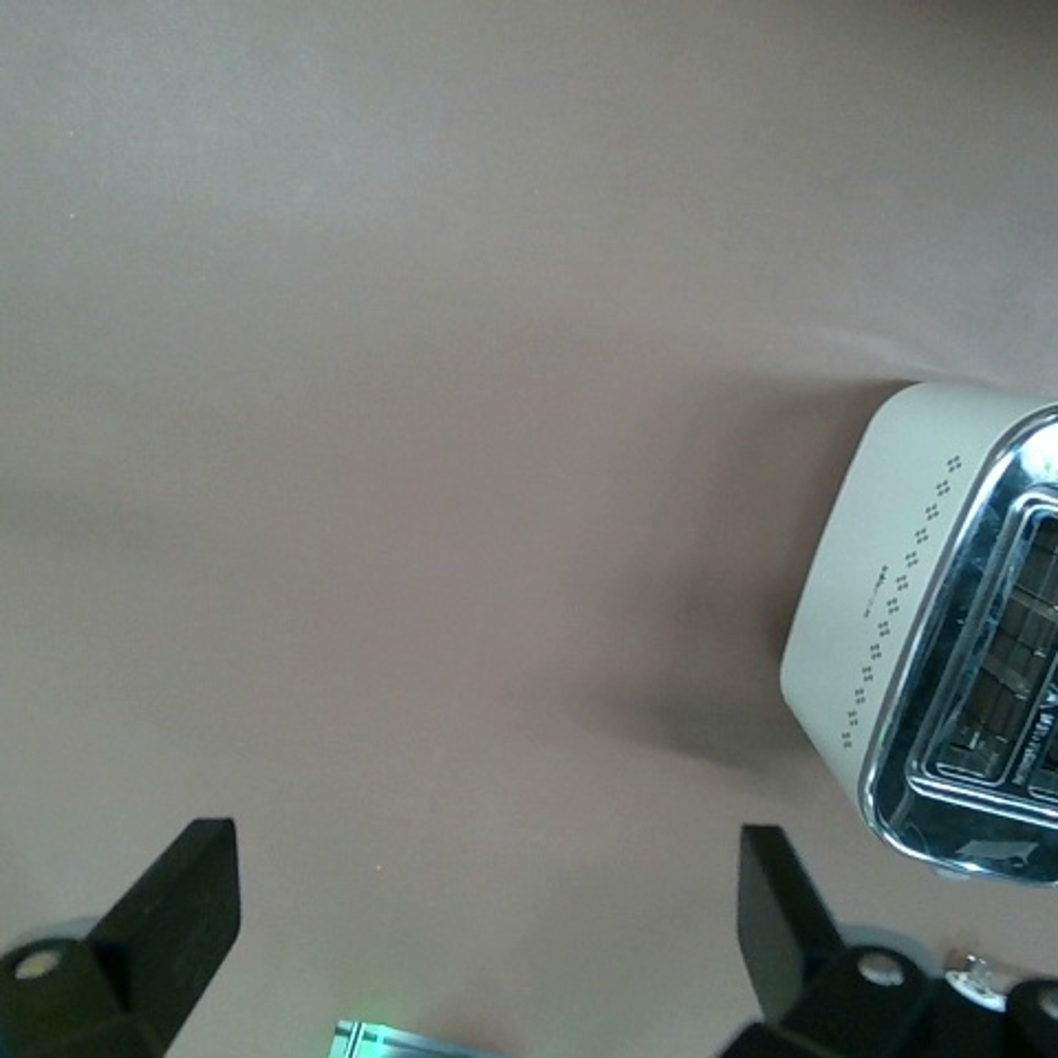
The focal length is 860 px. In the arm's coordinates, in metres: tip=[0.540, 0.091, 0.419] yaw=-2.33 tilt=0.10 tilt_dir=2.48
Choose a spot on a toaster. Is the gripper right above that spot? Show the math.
Toaster: at (1028, 589)
Where the gripper would land: (523, 491)
Gap right in the image ≈ 0.262 m
Gap up in the image ≈ -0.031 m
Image right, in the arm's axes = (cos(yaw), sin(yaw)) = (cos(-2.33), sin(-2.33)) = (-0.688, -0.725)
Image up, in the arm's axes = (-sin(yaw), cos(yaw)) = (0.725, -0.688)
Move = gap right · image right + gap up · image up = 0.262 · (-0.688, -0.725) + (-0.031) · (0.725, -0.688) = (-0.203, -0.169) m
Target = tip + move = (0.540, 0.091) + (-0.203, -0.169) = (0.337, -0.078) m
Distance to move = √((-0.203)² + (-0.169)²) = 0.264 m
Lined up (within 0.02 m)? 0.264 ≥ 0.02, so no
